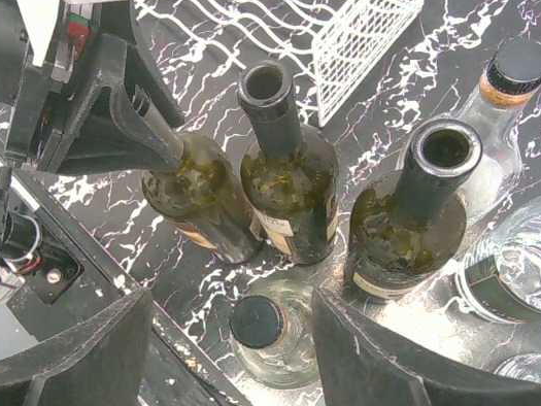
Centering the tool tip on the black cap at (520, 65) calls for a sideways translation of 15.3 cm to the right.
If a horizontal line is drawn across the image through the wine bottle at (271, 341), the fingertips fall above it.
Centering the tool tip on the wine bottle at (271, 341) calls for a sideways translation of 2.0 cm to the right.
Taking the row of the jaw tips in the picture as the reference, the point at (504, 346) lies below it.
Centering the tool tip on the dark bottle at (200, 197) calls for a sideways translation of 2.4 cm to the left.
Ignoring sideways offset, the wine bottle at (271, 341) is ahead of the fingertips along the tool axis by 1.5 cm.
